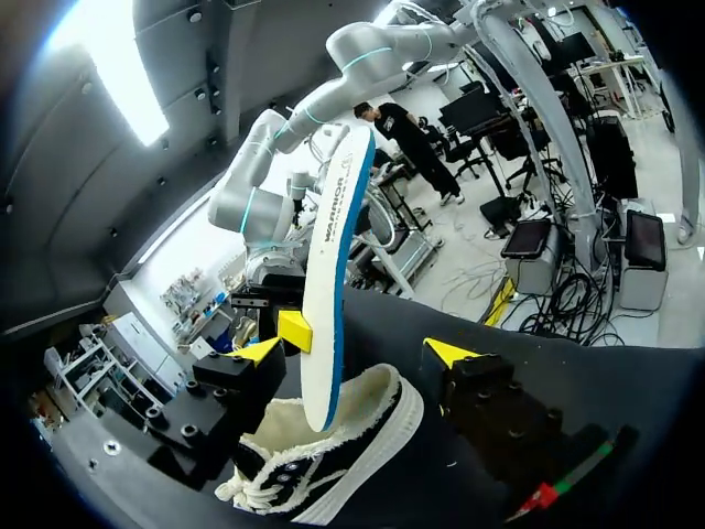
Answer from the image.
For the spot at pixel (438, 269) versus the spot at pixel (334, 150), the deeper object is the spot at pixel (438, 269).
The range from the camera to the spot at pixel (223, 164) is 3.9 m.
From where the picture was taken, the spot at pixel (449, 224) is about 2.2 m away.
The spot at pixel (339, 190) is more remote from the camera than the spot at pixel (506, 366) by 0.1 m.
